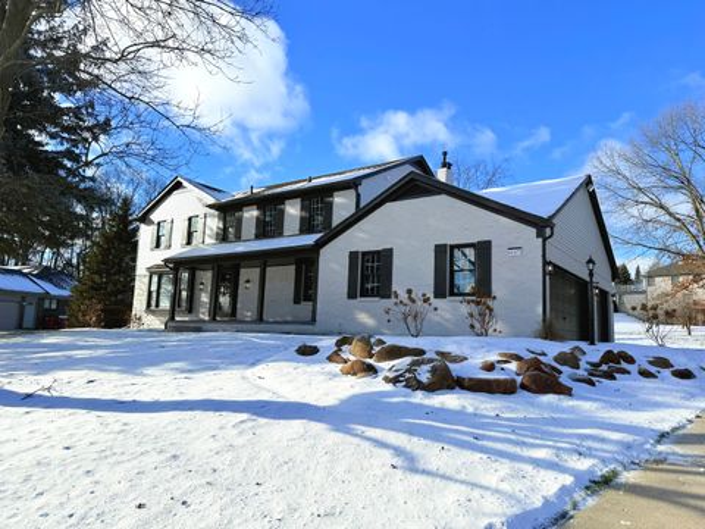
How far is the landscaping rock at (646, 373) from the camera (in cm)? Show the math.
Edges: (637, 370), (658, 376)
Actual span ≈ 37.2 cm
Span in the image = √((658 - 637)² + (376 - 370)²) = 22 px
Focal length ≈ 490 px
Distance = focal length × actual span / span in the image = 490 × 37.2 / 22 = 828.5 cm
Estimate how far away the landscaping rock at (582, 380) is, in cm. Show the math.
Edges: (568, 375), (596, 383)
Actual span ≈ 41.3 cm
Span in the image = √((596 - 568)² + (383 - 375)²) = 29 px
Distance = focal length × actual span / span in the image = 490 × 41.3 / 29 = 697.8 cm
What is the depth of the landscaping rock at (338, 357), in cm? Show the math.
Edges: (326, 358), (348, 358)
Actual span ≈ 35.5 cm
Span in the image = 348 - 326 = 22 px
Distance = focal length × actual span / span in the image = 490 × 35.5 / 22 = 790.7 cm
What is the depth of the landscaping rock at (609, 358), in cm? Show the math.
Edges: (598, 360), (621, 360)
Actual span ≈ 40.7 cm
Span in the image = 621 - 598 = 23 px
Distance = focal length × actual span / span in the image = 490 × 40.7 / 23 = 867.1 cm
